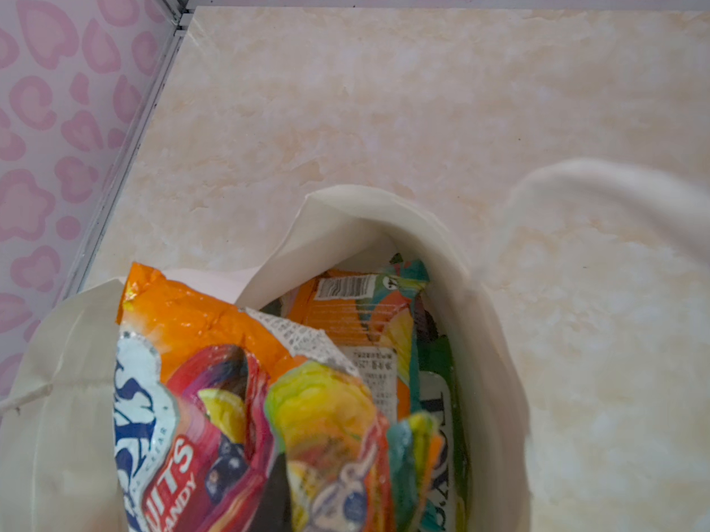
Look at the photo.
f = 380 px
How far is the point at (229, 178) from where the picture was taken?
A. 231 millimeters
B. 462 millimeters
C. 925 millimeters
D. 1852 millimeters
B.
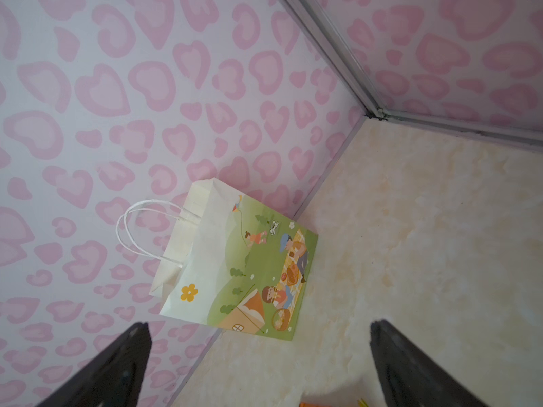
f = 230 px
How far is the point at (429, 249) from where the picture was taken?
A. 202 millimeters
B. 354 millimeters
B.
